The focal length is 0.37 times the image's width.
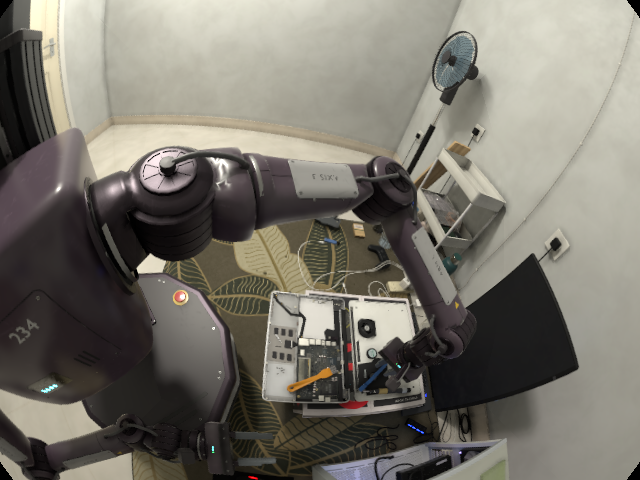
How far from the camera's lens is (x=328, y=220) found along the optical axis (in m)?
1.234

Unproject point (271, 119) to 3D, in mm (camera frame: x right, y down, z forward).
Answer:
(-404, -1004, 1752)

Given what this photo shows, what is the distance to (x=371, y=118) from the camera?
1749 millimetres

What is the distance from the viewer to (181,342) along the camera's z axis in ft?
1.575

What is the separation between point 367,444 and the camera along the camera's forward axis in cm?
59.5

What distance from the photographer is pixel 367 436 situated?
24.28 inches

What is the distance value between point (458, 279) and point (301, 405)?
38.02 inches

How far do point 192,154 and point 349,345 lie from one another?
2.096 feet

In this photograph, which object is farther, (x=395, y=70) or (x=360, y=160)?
(x=360, y=160)

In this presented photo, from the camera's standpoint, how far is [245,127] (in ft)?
5.845

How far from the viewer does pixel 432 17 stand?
1029mm

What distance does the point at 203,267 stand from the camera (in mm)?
912

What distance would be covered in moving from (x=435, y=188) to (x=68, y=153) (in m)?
1.601

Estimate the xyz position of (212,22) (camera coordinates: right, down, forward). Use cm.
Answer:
(-79.1, -160.1, 106.4)

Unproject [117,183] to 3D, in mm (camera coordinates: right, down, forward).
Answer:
(-172, -48, 143)

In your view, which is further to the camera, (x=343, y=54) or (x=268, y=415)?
(x=343, y=54)

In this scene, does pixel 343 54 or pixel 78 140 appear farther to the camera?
pixel 343 54

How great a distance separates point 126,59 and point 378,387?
2767 mm

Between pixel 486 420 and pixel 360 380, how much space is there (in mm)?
700

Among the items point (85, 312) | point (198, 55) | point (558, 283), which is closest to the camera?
point (85, 312)

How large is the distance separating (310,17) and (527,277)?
6.242 feet

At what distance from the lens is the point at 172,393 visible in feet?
1.282

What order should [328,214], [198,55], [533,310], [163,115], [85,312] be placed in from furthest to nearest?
[163,115] > [198,55] > [533,310] > [328,214] > [85,312]
